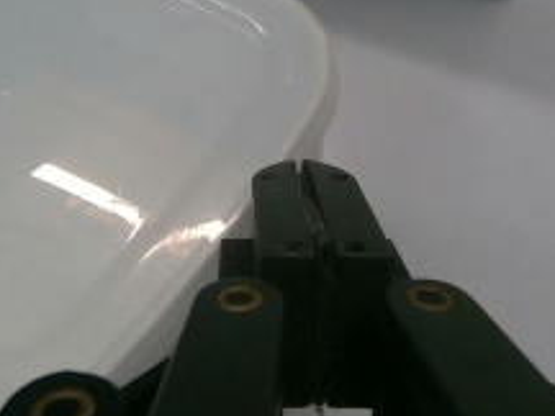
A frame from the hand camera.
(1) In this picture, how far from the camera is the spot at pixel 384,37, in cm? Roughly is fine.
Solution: 20 cm from the camera.
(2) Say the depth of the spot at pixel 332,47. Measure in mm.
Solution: About 200 mm.
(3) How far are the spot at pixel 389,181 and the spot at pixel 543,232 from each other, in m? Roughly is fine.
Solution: Estimated: 0.05 m.
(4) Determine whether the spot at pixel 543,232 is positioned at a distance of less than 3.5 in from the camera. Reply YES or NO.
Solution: NO.
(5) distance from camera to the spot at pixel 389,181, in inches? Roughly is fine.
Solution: Somewhere near 7 in.
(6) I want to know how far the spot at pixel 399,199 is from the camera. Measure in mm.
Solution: Estimated at 173 mm.
